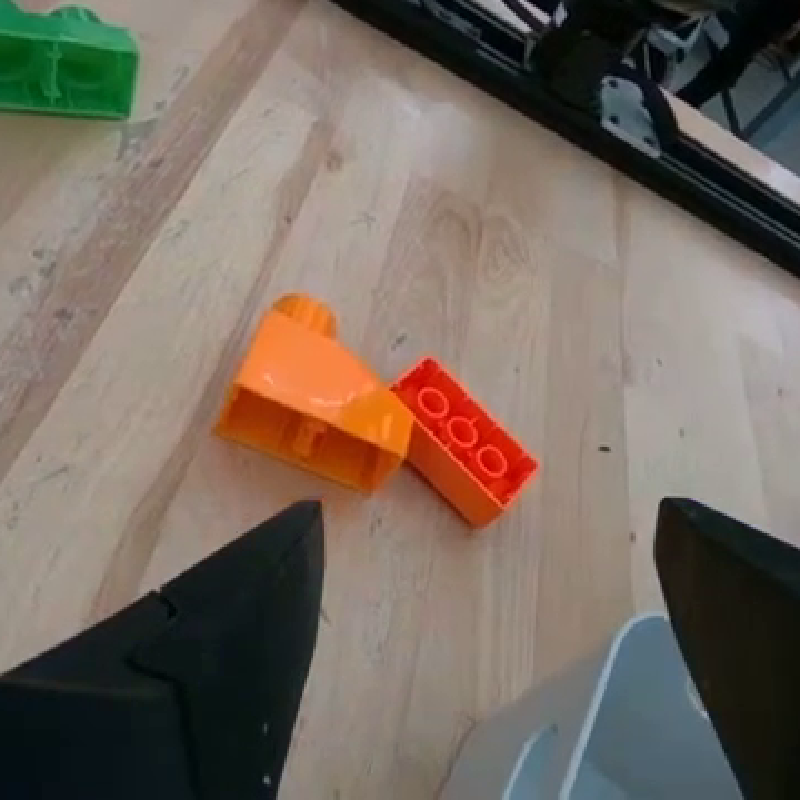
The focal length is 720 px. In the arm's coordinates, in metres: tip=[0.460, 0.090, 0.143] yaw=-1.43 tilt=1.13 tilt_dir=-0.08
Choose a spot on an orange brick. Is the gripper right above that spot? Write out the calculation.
Orange brick: pixel (310, 401)
Where the gripper would land: (249, 761)
Error right in the image: about -0.006 m (as if seen from straight overhead; perspective puts the point's pixel right of the landing spot)
Error up in the image: about 0.101 m
Image right, in the arm's axes = (cos(yaw), sin(yaw)) = (cos(-1.43), sin(-1.43)) = (0.140, -0.990)
Image up, in the arm's axes = (-sin(yaw), cos(yaw)) = (0.990, 0.140)
Move = error right * image right + error up * image up = -0.006 * (0.140, -0.990) + 0.101 * (0.990, 0.140) = (0.099, 0.020) m
New position = tip + move = (0.460, 0.090) + (0.099, 0.020) = (0.559, 0.110) m
Length of the move = sqrt(0.099^2 + 0.020^2) = 0.101 m
Lined up (within 0.02 m)? 0.101 >= 0.02, so no
